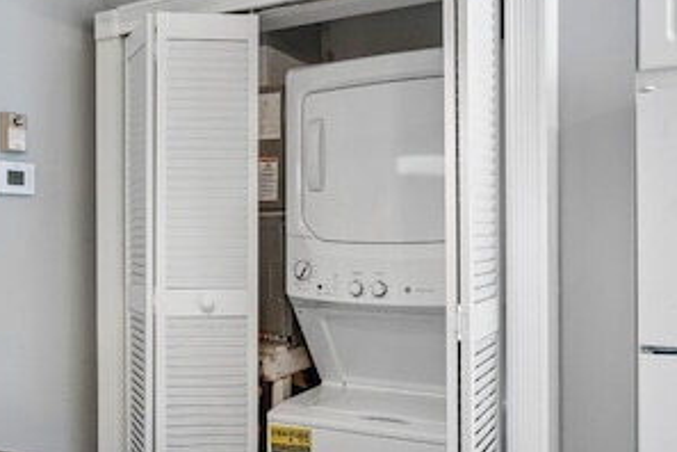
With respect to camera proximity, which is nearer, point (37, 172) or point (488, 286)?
point (488, 286)

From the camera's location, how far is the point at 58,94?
7.70 ft

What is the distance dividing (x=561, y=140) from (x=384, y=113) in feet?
1.67

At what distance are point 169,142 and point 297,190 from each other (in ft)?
1.42

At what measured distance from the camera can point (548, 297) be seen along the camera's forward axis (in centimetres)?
186

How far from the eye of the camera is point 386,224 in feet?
7.08

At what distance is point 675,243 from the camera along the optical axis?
1616 millimetres

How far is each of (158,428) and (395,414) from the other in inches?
27.6

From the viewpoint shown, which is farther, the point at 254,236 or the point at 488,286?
the point at 254,236

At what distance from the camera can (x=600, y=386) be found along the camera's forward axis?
1.86 meters

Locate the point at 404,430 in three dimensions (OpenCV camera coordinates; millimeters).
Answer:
(174, 560, 1994)

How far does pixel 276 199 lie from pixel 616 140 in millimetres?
1104

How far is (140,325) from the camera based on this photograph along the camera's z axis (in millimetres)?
2224

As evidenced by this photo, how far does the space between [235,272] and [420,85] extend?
761 mm

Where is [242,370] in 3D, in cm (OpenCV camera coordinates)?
(-29, 44, 216)

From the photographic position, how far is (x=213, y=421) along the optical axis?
2.13 meters

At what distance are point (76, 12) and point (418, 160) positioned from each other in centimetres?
129

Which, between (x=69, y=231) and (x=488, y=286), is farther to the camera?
(x=69, y=231)

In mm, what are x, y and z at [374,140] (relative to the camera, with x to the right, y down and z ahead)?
(99, -250, 2175)

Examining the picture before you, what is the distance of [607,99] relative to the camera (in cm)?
187

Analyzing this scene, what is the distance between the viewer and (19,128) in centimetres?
217
